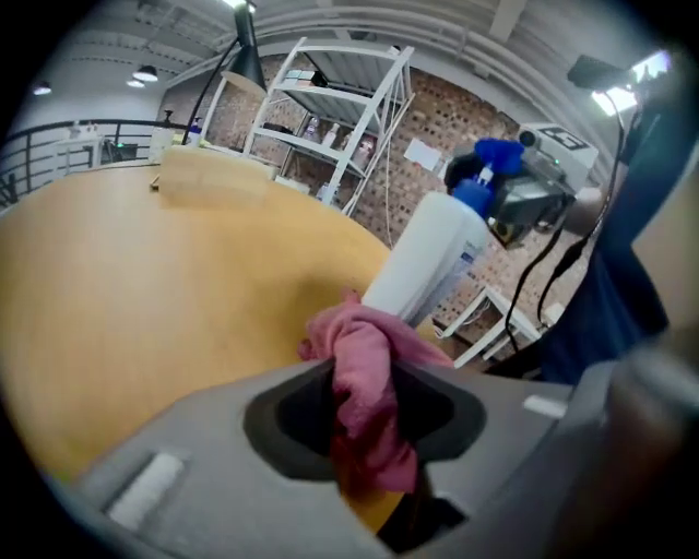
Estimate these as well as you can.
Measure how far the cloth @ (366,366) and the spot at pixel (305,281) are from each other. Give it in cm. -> 13.7
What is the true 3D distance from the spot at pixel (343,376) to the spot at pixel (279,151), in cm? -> 226.7
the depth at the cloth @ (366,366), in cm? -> 8.3
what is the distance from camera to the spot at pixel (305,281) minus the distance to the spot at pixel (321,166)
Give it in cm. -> -128.7
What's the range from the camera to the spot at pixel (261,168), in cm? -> 30.4
